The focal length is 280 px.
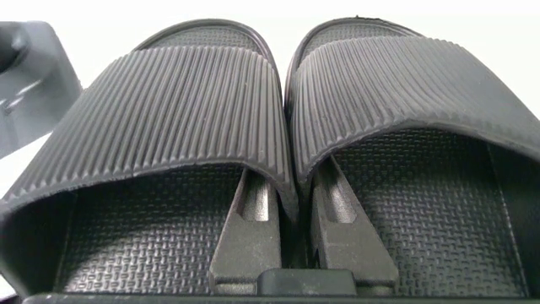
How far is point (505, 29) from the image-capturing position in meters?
0.31

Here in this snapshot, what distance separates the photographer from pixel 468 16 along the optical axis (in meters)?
0.33

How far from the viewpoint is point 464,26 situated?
0.32 m

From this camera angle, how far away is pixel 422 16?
13.35 inches

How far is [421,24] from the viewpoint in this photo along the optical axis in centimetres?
33.3

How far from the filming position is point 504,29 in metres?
0.31

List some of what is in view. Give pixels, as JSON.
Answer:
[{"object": "black slippers", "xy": [169, 100]}]
